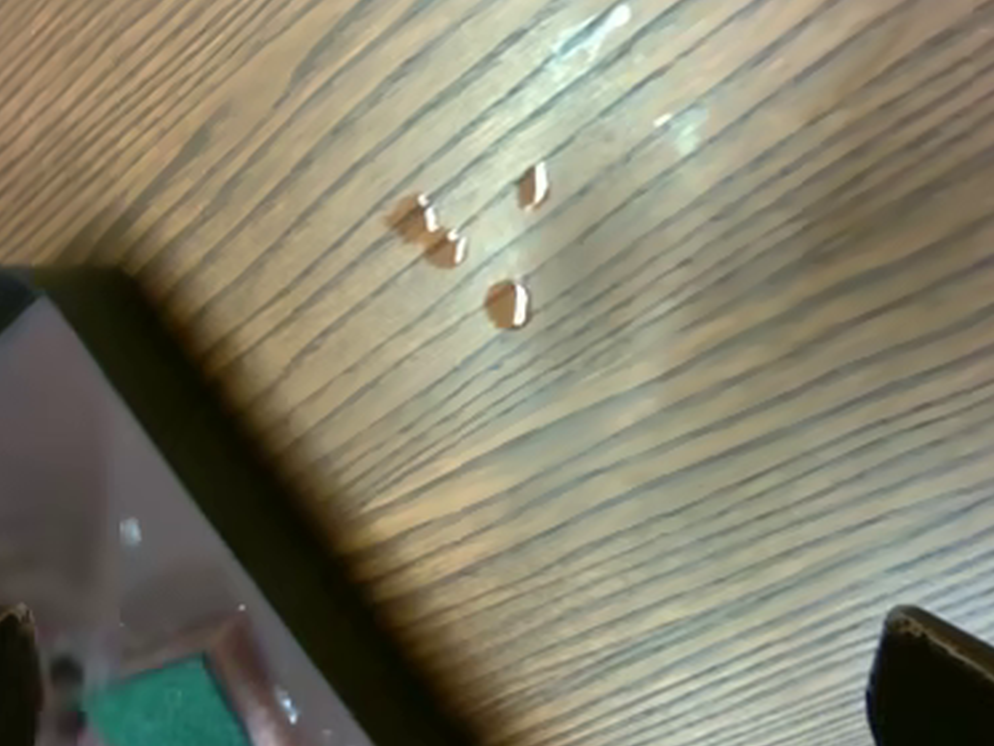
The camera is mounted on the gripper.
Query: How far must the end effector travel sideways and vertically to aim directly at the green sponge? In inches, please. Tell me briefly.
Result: I'd say 3.6 inches to the left and 5.7 inches down.
